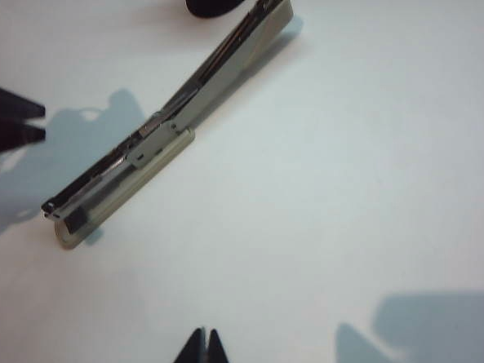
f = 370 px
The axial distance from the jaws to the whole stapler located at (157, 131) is 9.5 in.
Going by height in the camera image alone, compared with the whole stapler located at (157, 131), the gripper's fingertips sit lower.
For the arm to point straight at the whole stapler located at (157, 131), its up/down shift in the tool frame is 1.6 in down.
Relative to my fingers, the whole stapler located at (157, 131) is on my left.
